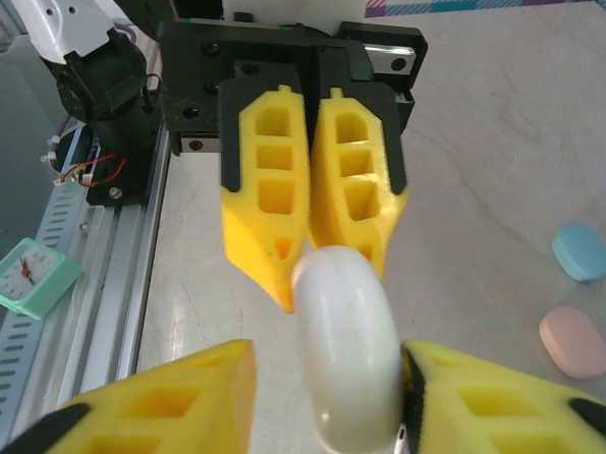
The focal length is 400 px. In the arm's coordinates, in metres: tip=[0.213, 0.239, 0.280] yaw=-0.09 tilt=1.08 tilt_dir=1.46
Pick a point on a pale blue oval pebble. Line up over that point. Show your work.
Pale blue oval pebble: pixel (583, 251)
Going straight down, the gripper lands at: (327, 362)
Offset right in the picture: about 0.256 m
Offset up in the picture: about 0.167 m
Picture right, in the arm's axes = (cos(yaw), sin(yaw)) = (cos(-0.09), sin(-0.09)) = (0.996, -0.090)
Picture up, in the arm's axes = (-sin(yaw), cos(yaw)) = (0.090, 0.996)
Move = offset right * picture right + offset up * picture up = 0.256 * (0.996, -0.090) + 0.167 * (0.090, 0.996) = (0.270, 0.143) m
Goal = tip + move = (0.213, 0.239) + (0.270, 0.143) = (0.483, 0.382) m
Distance to move = sqrt(0.270^2 + 0.143^2) = 0.306 m
Lined up already (within 0.02 m)? 0.306 >= 0.02, so no
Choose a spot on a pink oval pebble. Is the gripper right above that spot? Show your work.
Pink oval pebble: pixel (575, 343)
Going straight down, the gripper lands at: (327, 362)
Offset right in the picture: about 0.218 m
Offset up in the picture: about 0.079 m
Picture right, in the arm's axes = (cos(yaw), sin(yaw)) = (cos(-0.09), sin(-0.09)) = (0.996, -0.090)
Picture up, in the arm's axes = (-sin(yaw), cos(yaw)) = (0.090, 0.996)
Move = offset right * picture right + offset up * picture up = 0.218 * (0.996, -0.090) + 0.079 * (0.090, 0.996) = (0.224, 0.059) m
Goal = tip + move = (0.213, 0.239) + (0.224, 0.059) = (0.437, 0.298) m
Distance to move = sqrt(0.224^2 + 0.059^2) = 0.232 m
Lined up (within 0.02 m)? 0.232 >= 0.02, so no
